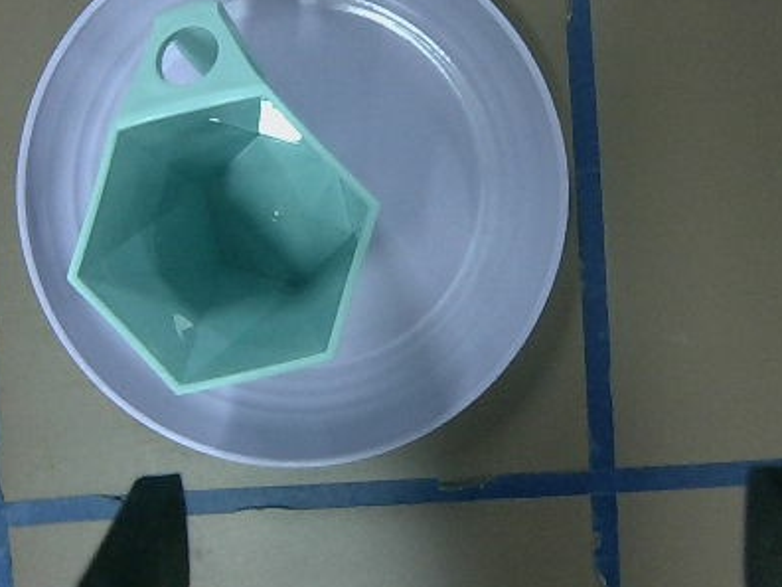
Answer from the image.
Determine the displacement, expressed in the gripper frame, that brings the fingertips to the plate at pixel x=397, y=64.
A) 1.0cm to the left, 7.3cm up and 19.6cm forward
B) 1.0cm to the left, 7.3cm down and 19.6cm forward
A
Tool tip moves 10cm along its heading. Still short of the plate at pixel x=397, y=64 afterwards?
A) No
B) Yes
B
